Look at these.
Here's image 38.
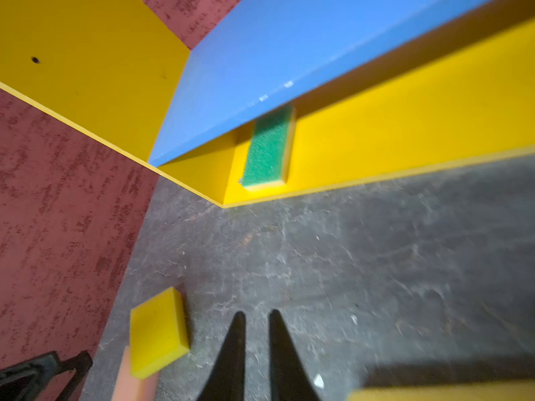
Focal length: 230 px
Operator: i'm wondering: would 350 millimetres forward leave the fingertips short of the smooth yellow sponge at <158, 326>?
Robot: no
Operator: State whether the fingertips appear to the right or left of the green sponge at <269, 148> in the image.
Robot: left
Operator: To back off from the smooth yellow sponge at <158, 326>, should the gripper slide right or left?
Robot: right
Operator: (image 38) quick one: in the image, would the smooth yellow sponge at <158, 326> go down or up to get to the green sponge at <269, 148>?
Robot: up
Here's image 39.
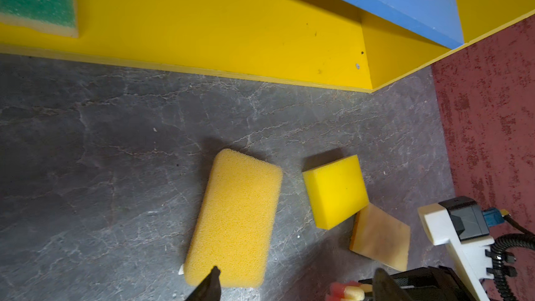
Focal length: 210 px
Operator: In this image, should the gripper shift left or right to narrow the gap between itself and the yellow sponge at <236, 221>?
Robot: left
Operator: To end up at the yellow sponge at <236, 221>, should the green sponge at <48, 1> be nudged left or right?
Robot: right
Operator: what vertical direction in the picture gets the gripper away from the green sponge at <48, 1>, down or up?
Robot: down
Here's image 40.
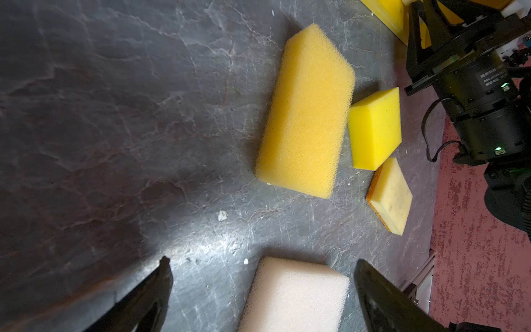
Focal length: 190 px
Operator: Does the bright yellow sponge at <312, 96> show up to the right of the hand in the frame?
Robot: yes
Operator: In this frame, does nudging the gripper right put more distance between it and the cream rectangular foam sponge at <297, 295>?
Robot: no
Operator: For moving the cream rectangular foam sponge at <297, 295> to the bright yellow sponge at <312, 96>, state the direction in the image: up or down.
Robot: up
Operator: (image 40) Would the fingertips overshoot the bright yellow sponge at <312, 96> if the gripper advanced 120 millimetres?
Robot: yes
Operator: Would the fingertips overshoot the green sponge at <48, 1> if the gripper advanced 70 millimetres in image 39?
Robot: no
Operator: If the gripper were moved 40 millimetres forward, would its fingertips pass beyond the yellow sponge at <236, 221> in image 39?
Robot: no
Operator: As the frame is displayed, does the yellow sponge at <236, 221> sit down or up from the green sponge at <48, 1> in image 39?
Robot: down
